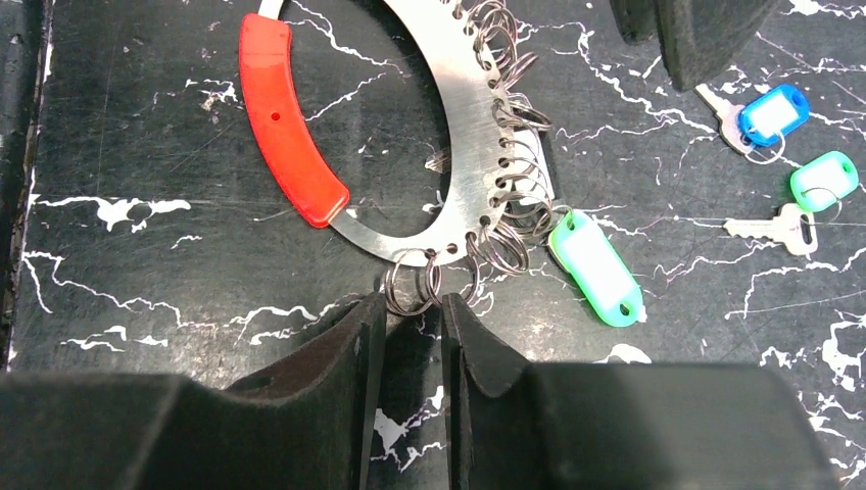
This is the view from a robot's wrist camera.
Question: If you trim the photo inward from its left edge, which gets cut off first, the red grip at (x=317, y=193) or the blue-tagged key at (x=774, y=114)?
Answer: the red grip

Question: Suppose the green key at (x=825, y=181) is rotated so it points at the red grip at (x=317, y=193). Does it then point left or right in the camera's view?
Answer: left

Question: To hide the blue-tagged key at (x=774, y=114), which half of the photo should you cover, the right or left?
Answer: right

Question: After a quarter turn clockwise, is the green key at (x=825, y=181) below or above the green-tagged key at (x=581, y=249)?
Answer: below

